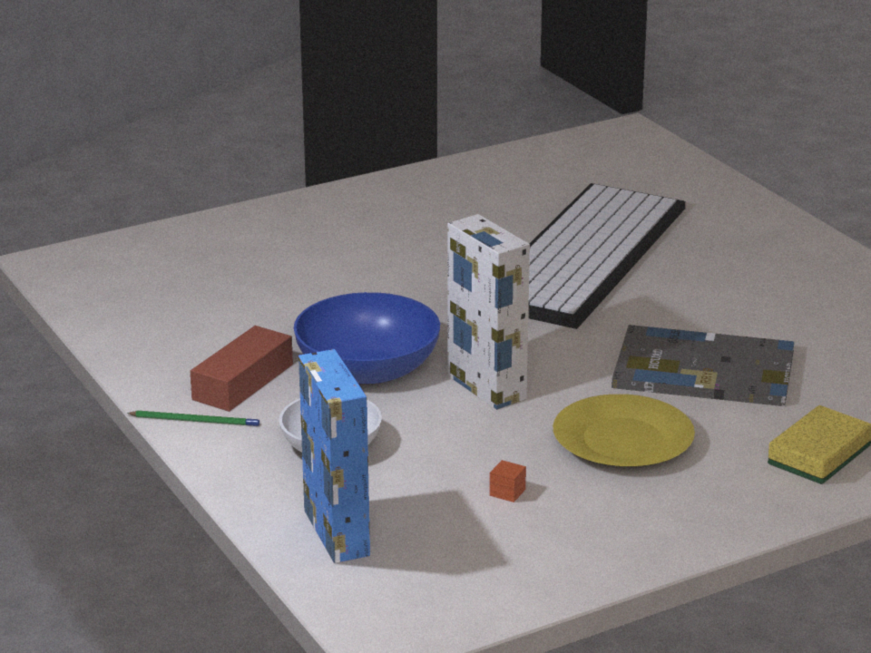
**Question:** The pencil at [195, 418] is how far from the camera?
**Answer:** about 2.22 m

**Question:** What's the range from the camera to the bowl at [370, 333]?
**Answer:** about 2.37 m

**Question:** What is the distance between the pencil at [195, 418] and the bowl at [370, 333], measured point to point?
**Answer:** about 0.25 m

